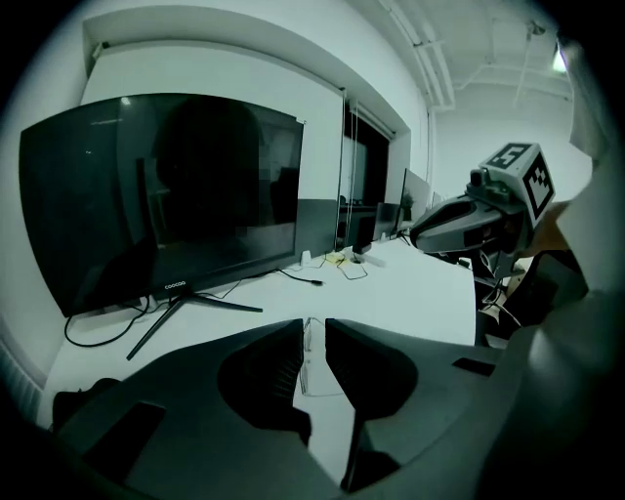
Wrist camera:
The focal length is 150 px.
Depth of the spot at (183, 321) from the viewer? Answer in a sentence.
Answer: The camera sees the spot at (183, 321) at a depth of 27.2 centimeters.
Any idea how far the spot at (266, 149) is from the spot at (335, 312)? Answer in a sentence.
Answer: Going straight from the spot at (266, 149) to the spot at (335, 312) covers 42.0 centimeters.
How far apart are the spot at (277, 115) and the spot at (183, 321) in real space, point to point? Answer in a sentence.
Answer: A straight line from the spot at (277, 115) to the spot at (183, 321) would be 53.4 centimeters long.
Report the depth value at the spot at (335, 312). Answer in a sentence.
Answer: In camera coordinates, the spot at (335, 312) has a depth of 36.2 centimeters.
